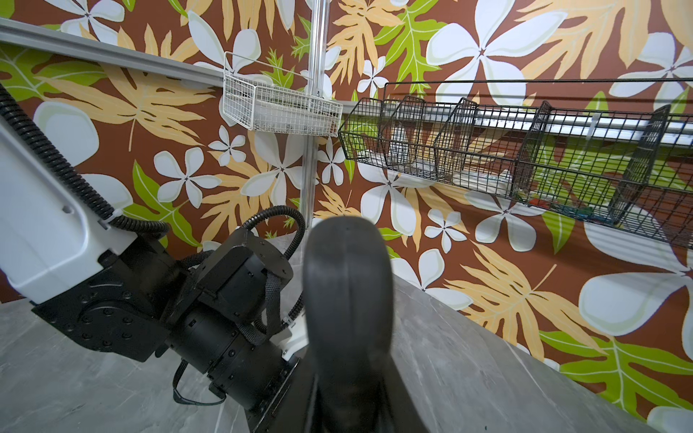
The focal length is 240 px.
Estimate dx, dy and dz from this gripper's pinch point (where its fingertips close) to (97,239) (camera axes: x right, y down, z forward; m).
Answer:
(-0.178, -0.035, 0.078)

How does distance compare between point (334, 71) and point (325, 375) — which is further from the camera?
point (334, 71)

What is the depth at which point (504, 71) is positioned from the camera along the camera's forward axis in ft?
1.449

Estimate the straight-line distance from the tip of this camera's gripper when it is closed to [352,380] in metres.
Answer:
0.043

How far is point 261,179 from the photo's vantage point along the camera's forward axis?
75.2 centimetres

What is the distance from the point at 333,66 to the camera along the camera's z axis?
726mm

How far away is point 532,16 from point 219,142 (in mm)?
692

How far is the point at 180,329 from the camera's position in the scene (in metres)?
0.220

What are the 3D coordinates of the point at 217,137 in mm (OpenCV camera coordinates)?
(-329, -188, 627)

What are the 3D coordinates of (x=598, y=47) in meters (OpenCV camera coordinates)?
(0.376, -0.233, 0.359)

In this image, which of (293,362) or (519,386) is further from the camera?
(519,386)

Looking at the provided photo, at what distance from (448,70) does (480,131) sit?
14.0cm

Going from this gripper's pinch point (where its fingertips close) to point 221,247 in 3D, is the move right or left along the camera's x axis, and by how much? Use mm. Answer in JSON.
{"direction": "left", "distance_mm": 125}

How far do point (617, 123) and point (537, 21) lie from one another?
19.8 cm

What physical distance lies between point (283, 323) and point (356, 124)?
553mm

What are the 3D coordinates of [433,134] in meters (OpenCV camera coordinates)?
(0.198, -0.171, 0.545)

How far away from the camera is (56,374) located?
1.078ft

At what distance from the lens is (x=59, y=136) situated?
0.437 m

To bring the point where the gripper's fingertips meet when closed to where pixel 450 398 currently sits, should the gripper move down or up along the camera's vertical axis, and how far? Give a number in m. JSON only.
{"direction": "down", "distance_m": 0.205}

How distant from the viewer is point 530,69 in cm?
41.6

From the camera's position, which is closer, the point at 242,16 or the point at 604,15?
the point at 604,15

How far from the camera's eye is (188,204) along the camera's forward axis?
62.6 cm

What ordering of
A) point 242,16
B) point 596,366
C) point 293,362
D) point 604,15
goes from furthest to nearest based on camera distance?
point 242,16, point 596,366, point 604,15, point 293,362

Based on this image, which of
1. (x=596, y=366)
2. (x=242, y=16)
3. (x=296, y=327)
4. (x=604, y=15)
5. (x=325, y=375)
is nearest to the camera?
(x=325, y=375)

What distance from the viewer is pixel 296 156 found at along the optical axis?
0.820 metres

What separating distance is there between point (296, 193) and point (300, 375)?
0.818m

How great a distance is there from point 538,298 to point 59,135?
3.047 feet
